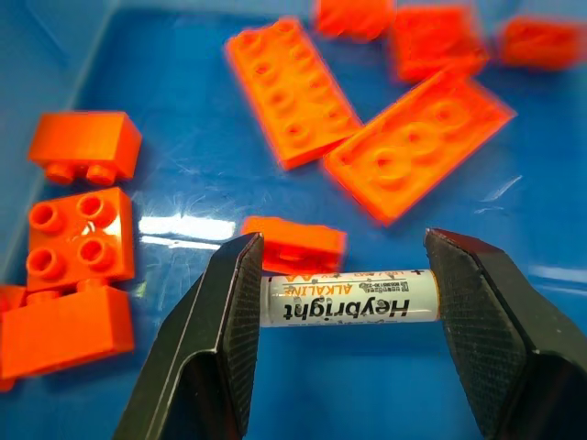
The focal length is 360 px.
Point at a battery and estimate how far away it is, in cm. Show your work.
Position in the image: (348, 297)
Edge pixels: (348, 273), (350, 324)
Apparent size = √((350 − 348)² + (324 − 273)²) = 51 px
Physical size ≈ 1.4 cm
Depth = focal length × physical size ÷ apparent size = 360 × 1.4 ÷ 51 = 9.9 cm
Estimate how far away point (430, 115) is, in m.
0.14
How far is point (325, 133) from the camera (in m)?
0.14
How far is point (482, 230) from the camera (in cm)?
13.1
